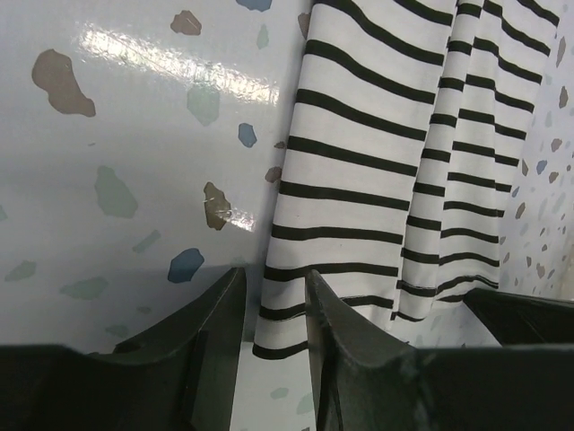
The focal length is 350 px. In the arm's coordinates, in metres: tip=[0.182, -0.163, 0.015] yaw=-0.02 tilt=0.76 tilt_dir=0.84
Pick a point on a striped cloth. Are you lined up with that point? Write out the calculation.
Striped cloth: pixel (417, 90)
Where the gripper would land if lowered vertically: (267, 271)
Offset right in the picture: about 0.084 m
Offset up in the picture: about 0.079 m
Picture right, in the arm's axes = (cos(yaw), sin(yaw)) = (cos(-0.02), sin(-0.02)) = (1.000, -0.020)
Picture up, in the arm's axes = (-sin(yaw), cos(yaw)) = (0.020, 1.000)
Move = offset right * picture right + offset up * picture up = 0.084 * (1.000, -0.020) + 0.079 * (0.020, 1.000) = (0.086, 0.077) m
Goal = tip + move = (0.182, -0.163) + (0.086, 0.077) = (0.268, -0.086) m
Length of the move = sqrt(0.086^2 + 0.077^2) = 0.115 m
Lined up (within 0.02 m)? 0.115 >= 0.02, so no
